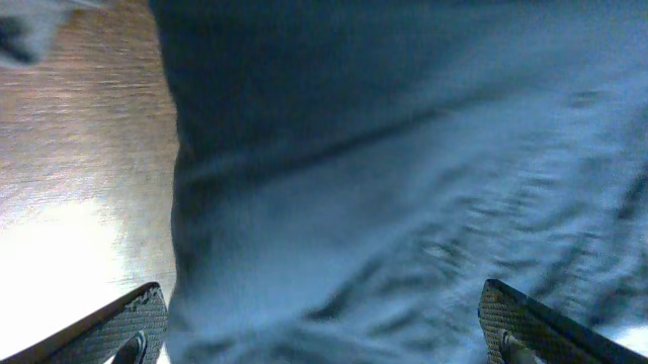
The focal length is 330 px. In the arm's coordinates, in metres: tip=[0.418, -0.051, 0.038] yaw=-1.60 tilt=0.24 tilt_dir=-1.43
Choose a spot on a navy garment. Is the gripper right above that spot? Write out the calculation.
Navy garment: at (412, 132)
Going straight down, the gripper lands at: (303, 240)
Gap right in the picture ≈ 0.042 m
Gap up in the picture ≈ 0.037 m
Picture right, in the arm's axes = (cos(yaw), sin(yaw)) = (cos(-1.60), sin(-1.60)) = (-0.029, -1.000)
Picture up, in the arm's axes = (-sin(yaw), cos(yaw)) = (1.000, -0.029)
Move = gap right * picture right + gap up * picture up = 0.042 * (-0.029, -1.000) + 0.037 * (1.000, -0.029) = (0.036, -0.043) m
Goal = tip + move = (0.418, -0.051) + (0.036, -0.043) = (0.454, -0.094) m
Distance to move = sqrt(0.036^2 + (-0.043)^2) = 0.056 m
Lined up (within 0.02 m)? 0.056 >= 0.02, so no
